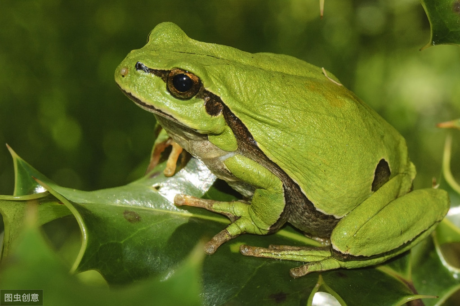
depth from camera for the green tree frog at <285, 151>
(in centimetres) 7
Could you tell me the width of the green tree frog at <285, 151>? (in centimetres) 3
